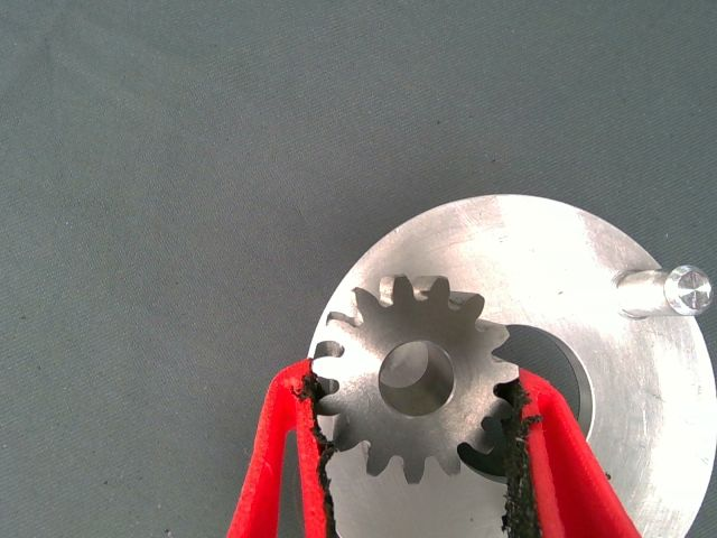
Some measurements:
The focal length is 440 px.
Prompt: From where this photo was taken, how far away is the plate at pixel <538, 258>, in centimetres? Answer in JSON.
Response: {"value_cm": 13.4}

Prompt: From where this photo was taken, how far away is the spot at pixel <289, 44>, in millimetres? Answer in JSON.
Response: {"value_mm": 148}

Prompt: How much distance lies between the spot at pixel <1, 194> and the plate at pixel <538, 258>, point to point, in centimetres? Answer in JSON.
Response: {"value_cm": 16.8}

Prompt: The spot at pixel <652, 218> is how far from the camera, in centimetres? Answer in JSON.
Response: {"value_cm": 15.2}

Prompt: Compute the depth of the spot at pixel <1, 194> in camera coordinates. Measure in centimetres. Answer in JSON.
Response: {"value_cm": 13.5}

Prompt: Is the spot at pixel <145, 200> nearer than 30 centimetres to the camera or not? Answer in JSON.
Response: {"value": true}

